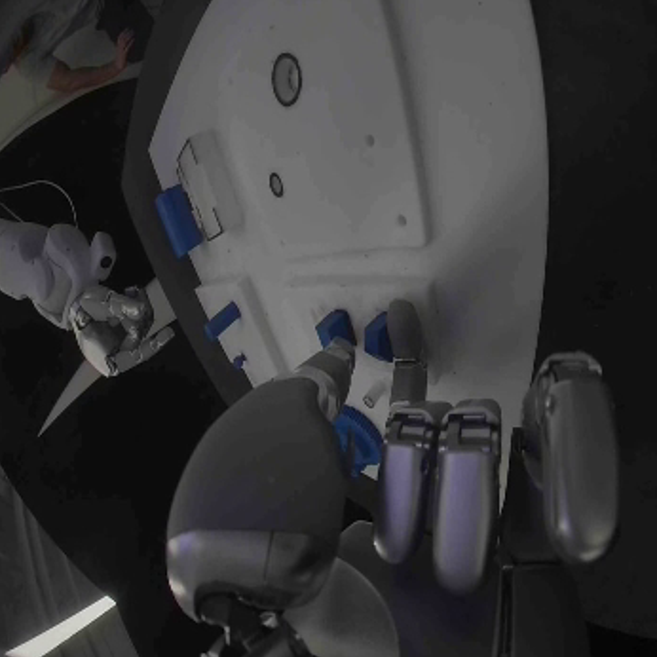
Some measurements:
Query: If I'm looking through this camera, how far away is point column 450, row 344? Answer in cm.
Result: 12.7 cm
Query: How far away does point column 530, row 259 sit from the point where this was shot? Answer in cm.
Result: 8.2 cm
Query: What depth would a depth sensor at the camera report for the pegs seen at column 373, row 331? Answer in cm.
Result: 12.9 cm
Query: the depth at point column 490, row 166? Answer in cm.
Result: 7.9 cm
